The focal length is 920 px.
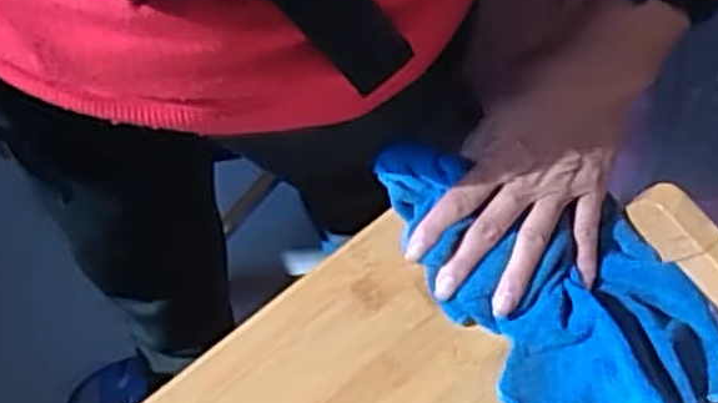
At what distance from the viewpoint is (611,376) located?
1.716 ft

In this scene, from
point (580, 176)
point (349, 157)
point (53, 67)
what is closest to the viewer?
point (53, 67)

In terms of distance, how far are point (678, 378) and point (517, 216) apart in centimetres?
13.1

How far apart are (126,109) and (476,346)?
247mm

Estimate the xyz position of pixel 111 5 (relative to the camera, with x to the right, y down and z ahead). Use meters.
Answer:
(-0.098, -0.078, 0.373)

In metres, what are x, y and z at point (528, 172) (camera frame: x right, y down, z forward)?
(0.098, -0.017, 0.527)

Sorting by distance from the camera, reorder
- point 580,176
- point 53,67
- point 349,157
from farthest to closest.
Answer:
point 349,157
point 580,176
point 53,67

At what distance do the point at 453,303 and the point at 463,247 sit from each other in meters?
0.034

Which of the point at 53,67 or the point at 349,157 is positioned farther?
the point at 349,157

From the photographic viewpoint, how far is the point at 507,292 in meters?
0.541

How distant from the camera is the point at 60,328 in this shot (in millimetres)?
1567

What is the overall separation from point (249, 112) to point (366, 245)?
16.3 centimetres

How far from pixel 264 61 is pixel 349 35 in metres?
0.040

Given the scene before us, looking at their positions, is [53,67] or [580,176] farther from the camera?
[580,176]

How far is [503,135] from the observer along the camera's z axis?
524 millimetres

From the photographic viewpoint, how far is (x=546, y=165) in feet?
1.711

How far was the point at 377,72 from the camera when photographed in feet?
1.396

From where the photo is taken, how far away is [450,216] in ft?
1.781

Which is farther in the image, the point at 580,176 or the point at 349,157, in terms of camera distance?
the point at 349,157

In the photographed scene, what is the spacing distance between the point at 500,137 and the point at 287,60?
16.9 centimetres

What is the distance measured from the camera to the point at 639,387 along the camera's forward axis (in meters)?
0.513

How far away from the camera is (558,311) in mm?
533

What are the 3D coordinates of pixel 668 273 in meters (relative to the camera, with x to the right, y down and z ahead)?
(0.188, 0.044, 0.551)
